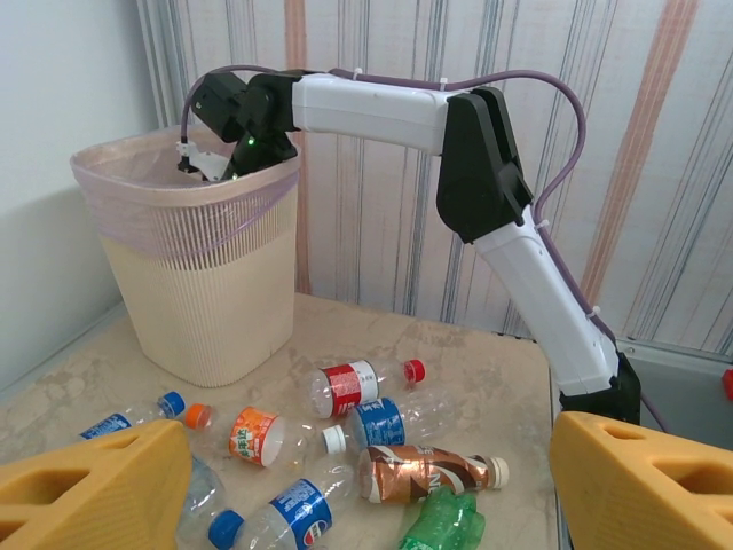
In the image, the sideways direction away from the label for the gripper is right.
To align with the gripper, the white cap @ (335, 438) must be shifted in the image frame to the right.
